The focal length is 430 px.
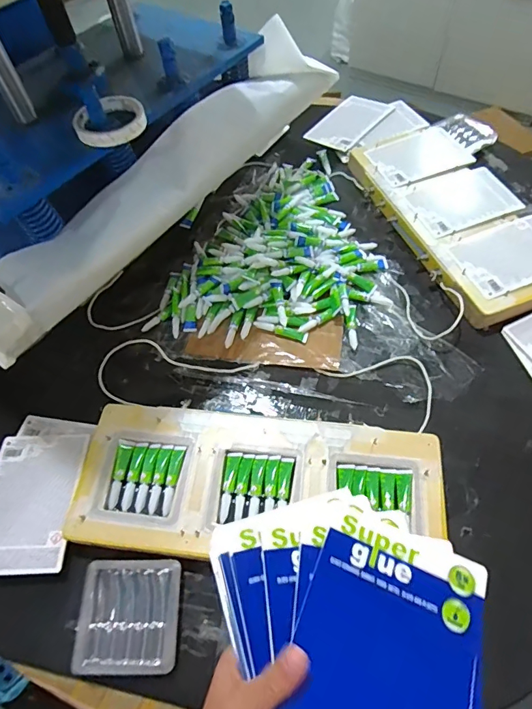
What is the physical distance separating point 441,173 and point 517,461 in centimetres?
51.0

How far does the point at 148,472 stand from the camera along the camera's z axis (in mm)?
524

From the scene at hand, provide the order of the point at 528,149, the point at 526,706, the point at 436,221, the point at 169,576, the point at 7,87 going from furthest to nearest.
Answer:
the point at 528,149 > the point at 526,706 > the point at 436,221 > the point at 7,87 > the point at 169,576

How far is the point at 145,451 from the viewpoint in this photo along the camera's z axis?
21.23 inches

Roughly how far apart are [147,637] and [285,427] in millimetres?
271

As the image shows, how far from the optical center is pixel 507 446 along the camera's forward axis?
54.8cm

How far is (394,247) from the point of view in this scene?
73.1cm

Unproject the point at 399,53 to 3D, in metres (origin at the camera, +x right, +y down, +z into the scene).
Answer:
(0.708, -1.598, 2.292)

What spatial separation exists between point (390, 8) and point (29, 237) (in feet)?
8.02

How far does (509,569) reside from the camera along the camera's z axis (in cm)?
47.3

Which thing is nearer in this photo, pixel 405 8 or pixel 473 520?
pixel 473 520

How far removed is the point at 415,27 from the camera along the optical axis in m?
2.16

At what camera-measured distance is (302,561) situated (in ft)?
1.03

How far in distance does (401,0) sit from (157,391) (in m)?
2.47

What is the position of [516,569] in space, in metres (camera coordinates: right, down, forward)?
(0.274, 0.236, 0.472)

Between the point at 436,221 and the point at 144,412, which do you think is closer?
the point at 144,412

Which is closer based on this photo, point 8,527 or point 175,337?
point 8,527

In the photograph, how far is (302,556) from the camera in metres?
0.32

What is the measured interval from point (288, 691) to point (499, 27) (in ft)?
8.49

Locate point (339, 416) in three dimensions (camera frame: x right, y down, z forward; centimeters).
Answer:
(9.9, 8.4, 58.4)

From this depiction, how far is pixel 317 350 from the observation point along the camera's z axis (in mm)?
635

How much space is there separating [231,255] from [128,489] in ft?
1.29

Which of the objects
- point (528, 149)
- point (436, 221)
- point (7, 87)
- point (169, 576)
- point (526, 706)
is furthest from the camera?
point (528, 149)
